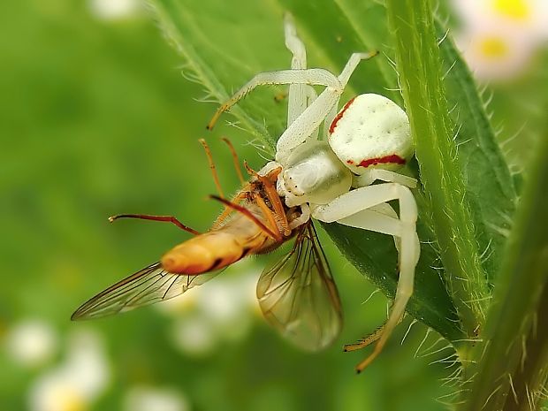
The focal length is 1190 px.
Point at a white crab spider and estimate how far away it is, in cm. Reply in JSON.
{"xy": [344, 161], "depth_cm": 6.6}
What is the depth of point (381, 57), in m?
0.061
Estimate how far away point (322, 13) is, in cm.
6.3
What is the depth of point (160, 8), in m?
0.057
